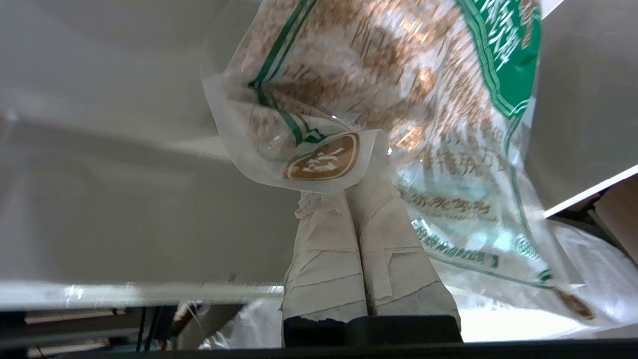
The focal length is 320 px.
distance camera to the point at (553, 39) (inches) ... 11
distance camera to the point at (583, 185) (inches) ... 9
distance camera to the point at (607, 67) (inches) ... 9
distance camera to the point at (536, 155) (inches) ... 11
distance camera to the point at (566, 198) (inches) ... 10
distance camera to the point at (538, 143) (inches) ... 11
